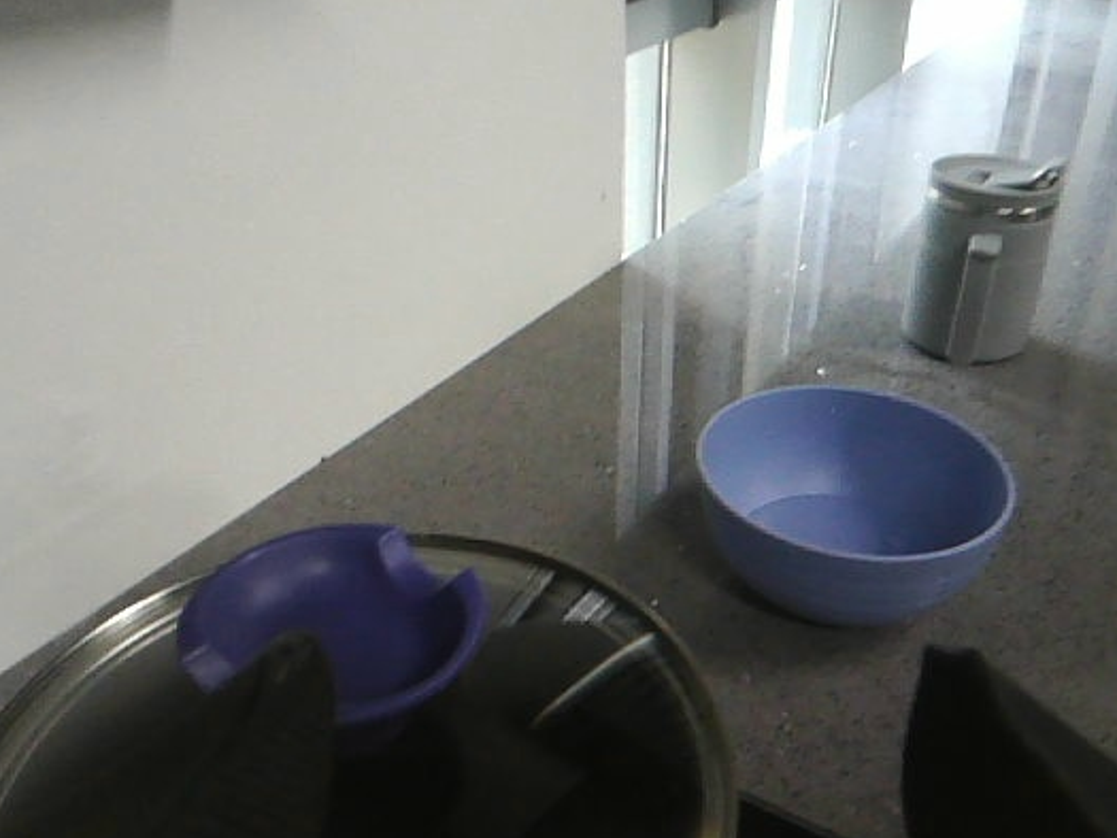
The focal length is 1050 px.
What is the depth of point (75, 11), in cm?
38.9
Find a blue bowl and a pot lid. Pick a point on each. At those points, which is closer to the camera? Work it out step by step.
Blue bowl: pixel (856, 505), depth ≈ 56.2 cm
Pot lid: pixel (545, 819), depth ≈ 22.9 cm
Compare the depths: 22.9 < 56.2
Closer to the camera: pot lid
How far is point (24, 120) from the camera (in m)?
0.384
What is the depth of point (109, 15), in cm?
40.2
